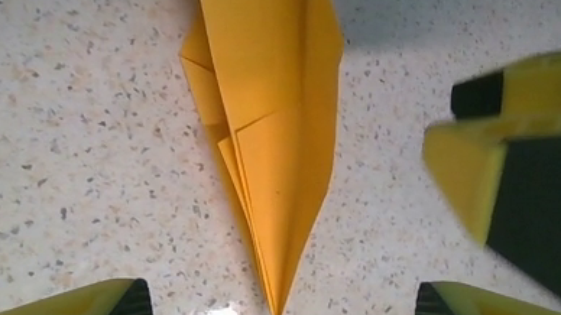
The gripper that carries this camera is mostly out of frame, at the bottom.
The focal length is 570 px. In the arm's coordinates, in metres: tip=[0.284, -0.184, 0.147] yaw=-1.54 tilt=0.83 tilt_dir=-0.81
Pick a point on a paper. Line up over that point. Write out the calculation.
Paper: at (263, 44)
Going straight down, the gripper lands at: (42, 209)
Gap right in the image ≈ 0.090 m
Gap up in the image ≈ 0.066 m
Image right, in the arm's axes = (cos(yaw), sin(yaw)) = (cos(-1.54), sin(-1.54)) = (0.031, -1.000)
Image up, in the arm's axes = (-sin(yaw), cos(yaw)) = (1.000, 0.031)
Move = gap right × image right + gap up × image up = 0.090 × (0.031, -1.000) + 0.066 × (1.000, 0.031) = (0.069, -0.088) m
Goal = tip + move = (0.284, -0.184) + (0.069, -0.088) = (0.353, -0.272) m
Distance to move = √(0.069² + (-0.088)²) = 0.112 m
Lined up already (within 0.02 m)? 0.112 ≥ 0.02, so no
